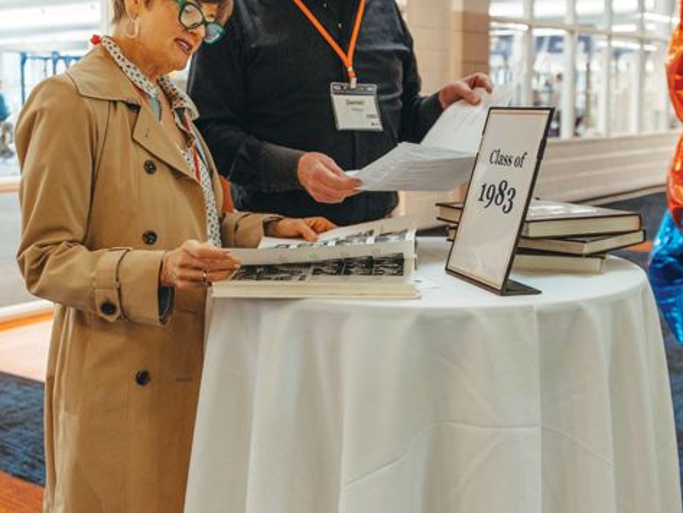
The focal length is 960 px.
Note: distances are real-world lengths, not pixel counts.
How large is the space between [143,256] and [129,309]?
0.08 metres

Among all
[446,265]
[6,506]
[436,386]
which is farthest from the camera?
[6,506]

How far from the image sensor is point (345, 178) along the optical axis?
5.18 ft

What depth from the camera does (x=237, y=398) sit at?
4.69ft

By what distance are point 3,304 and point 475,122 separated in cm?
474

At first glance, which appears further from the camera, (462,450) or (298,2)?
(298,2)

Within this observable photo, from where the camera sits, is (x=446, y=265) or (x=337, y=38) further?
(x=337, y=38)

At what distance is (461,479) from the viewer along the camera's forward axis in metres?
1.31

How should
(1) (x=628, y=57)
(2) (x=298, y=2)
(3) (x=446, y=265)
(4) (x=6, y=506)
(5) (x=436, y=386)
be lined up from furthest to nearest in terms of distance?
(1) (x=628, y=57) > (4) (x=6, y=506) > (2) (x=298, y=2) > (3) (x=446, y=265) > (5) (x=436, y=386)

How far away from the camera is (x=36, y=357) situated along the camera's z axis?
4614mm

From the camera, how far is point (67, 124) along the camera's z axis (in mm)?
1400

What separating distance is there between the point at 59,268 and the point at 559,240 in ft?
2.52

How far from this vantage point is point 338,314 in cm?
130

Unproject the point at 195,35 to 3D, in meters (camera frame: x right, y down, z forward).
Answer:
(-0.23, -0.35, 1.52)

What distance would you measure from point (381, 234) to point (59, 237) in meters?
0.49

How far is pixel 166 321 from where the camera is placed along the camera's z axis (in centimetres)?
142

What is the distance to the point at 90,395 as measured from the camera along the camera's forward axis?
1.49m

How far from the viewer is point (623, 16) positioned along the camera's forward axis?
13.0 metres

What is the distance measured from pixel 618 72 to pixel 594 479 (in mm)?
12529

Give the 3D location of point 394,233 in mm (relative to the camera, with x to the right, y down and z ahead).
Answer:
(84, -37, 1523)

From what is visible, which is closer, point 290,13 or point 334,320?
point 334,320

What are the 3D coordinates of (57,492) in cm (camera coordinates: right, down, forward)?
(-46, 38, 156)

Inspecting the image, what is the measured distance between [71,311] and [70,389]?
127mm
